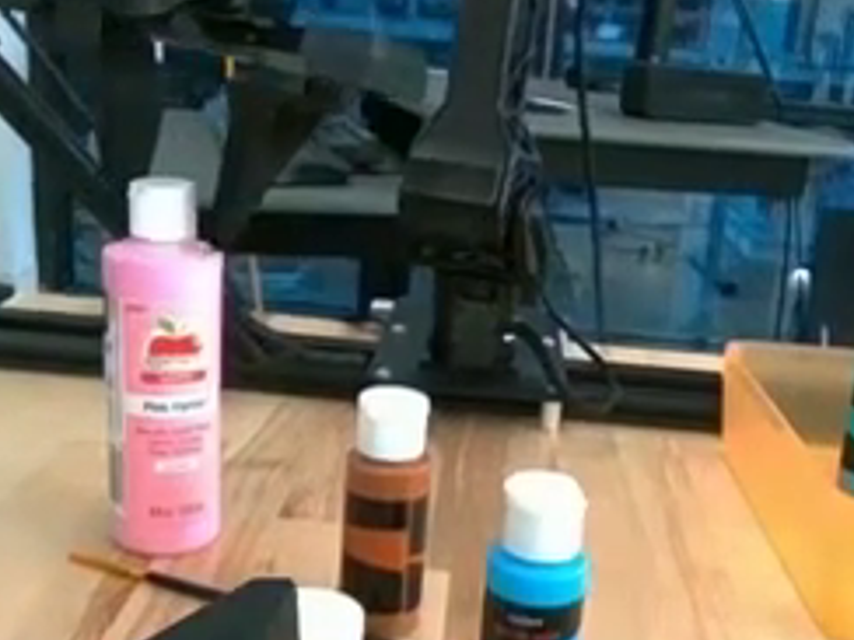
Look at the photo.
**Question:** Toward which side of the image, left or right, must the tall pink bottle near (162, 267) move to be horizontally centred?
**Answer:** right

**Question:** Is the width of the tall pink bottle shorter than 10 cm? True or false?
**Answer:** true

